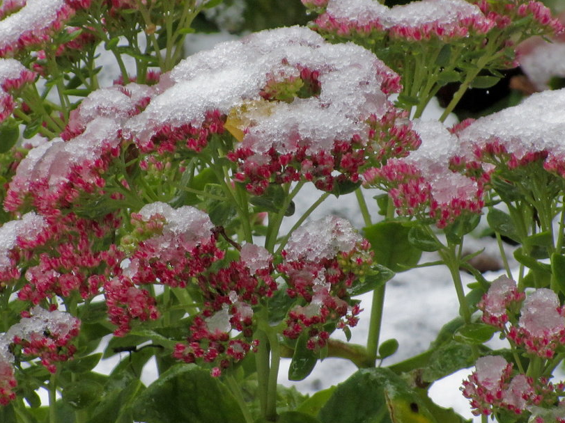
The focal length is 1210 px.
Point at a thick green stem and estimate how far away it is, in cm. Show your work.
Location: (375, 322)
Edge pixels: (372, 360), (380, 287)
Span in the image = √((380 − 372)² + (360 − 287)²) = 73 px
True span ≈ 3.2 cm
Depth = focal length × true span / span in the image = 1210 × 3.2 / 73 = 53.0 cm
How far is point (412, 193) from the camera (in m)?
0.422
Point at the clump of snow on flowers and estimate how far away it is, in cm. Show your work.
Location: (280, 109)
Edge pixels: (133, 118), (403, 116)
Span in the image = √((403 − 133)² + (118 − 116)²) = 270 px
True span ≈ 9.2 cm
Depth = focal length × true span / span in the image = 1210 × 9.2 / 270 = 41.2 cm
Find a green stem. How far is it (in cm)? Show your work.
Location: (272, 376)
Edge pixels: (270, 420), (275, 332)
Span in the image = √((275 − 270)² + (420 − 332)²) = 88 px
True span ≈ 3.2 cm
Depth = focal length × true span / span in the image = 1210 × 3.2 / 88 = 44.0 cm
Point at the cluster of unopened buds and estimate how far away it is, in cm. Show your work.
Location: (323, 277)
Edge pixels: (311, 347), (332, 216)
Span in the image = √((332 − 311)² + (347 − 216)²) = 133 px
True span ≈ 4.5 cm
Depth = focal length × true span / span in the image = 1210 × 4.5 / 133 = 40.9 cm
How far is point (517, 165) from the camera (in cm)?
41.9
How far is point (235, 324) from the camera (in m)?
0.404
